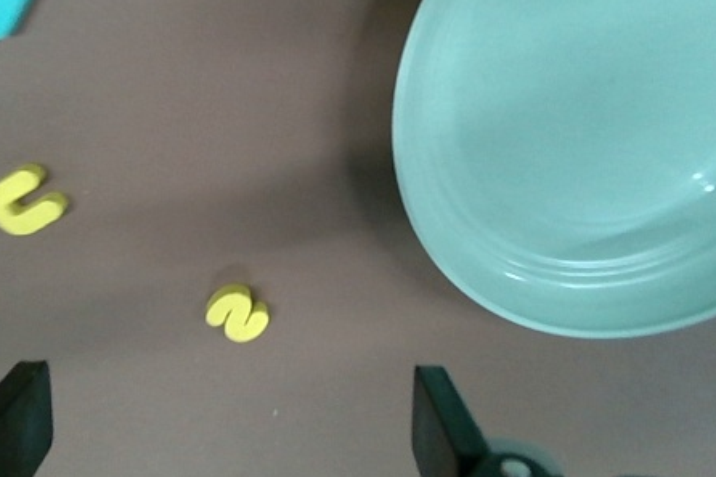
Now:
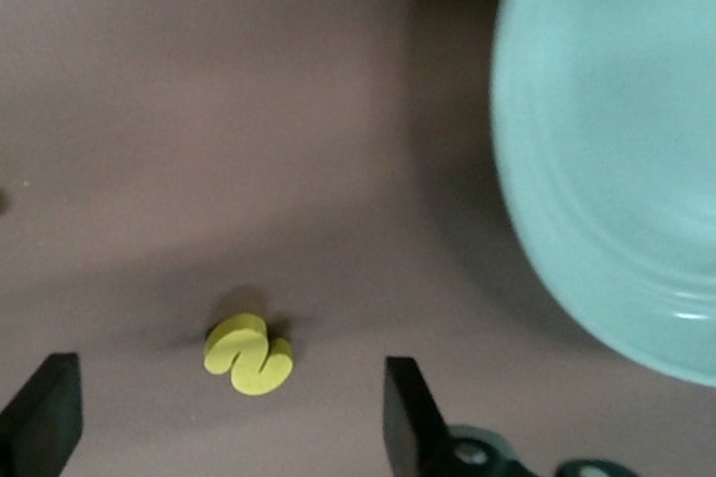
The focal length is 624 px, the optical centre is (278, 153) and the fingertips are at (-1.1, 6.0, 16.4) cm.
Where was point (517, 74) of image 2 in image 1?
[413, 121]
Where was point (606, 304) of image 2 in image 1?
[481, 276]
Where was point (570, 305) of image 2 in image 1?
[455, 278]
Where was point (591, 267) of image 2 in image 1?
[473, 252]
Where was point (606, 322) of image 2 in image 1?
[480, 288]
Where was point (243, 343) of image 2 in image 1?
[234, 304]
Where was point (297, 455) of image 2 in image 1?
[272, 388]
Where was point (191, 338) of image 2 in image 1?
[197, 299]
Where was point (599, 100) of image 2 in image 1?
[476, 139]
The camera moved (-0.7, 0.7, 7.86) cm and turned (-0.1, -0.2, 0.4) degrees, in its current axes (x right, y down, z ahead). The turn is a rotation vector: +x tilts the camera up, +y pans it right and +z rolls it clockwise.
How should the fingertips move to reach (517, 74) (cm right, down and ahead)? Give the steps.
Match in image 1: (413, 121)
Lens distortion: small
With the camera's turn undone = (413, 121) rotated by (0.1, 0.2, -0.4) degrees = (415, 119)
Parallax in x = 415 - 517 = -102 px
Pixels from centre = 415 - 278 = 137 px
Depth = (focal length * move right - pixels from centre * move ahead) / parallax = (624 * (-0.7) - 137 * 7.86) / (-102) = (-436.8 - 1076.82) / (-102) = -1513.62 / (-102) = 14.8 cm
Right of the camera = (x - centre x) * depth / focal length = (517 - 278) * 14.8 / 624 = 5.7 cm
Down from the camera = (y - centre y) * depth / focal length = (74 - 153) * 14.8 / 624 = -1.9 cm
Offset = (right, down, depth) - fingertips = (5.7, -1.9, 14.8) - (-1.1, 6.0, 16.4) = (6.8, -7.9, -1.6) cm
Would closing now pinch that exact spot? no
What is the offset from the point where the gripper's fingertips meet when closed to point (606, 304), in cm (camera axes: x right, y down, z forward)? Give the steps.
Match in image 1: (481, 276)
Lens distortion: small
With the camera's turn undone = (481, 276) rotated by (0.1, 0.2, -0.4) degrees = (484, 274)
Parallax in x = 484 - 606 = -122 px
Pixels from centre = 484 - 278 = 206 px
Depth = (focal length * move right - pixels from centre * move ahead) / parallax = (624 * (-0.7) - 206 * 7.86) / (-122) = (-436.8 - 1619.16) / (-122) = -2055.96 / (-122) = 16.9 cm
Right of the camera = (x - centre x) * depth / focal length = (606 - 278) * 16.9 / 624 = 8.9 cm
Down from the camera = (y - centre y) * depth / focal length = (304 - 153) * 16.9 / 624 = 4.1 cm
Offset = (right, down, depth) - fingertips = (8.9, 4.1, 16.9) - (-1.1, 6.0, 16.4) = (10.0, -1.9, 0.5) cm
Would closing now pinch that exact spot? no
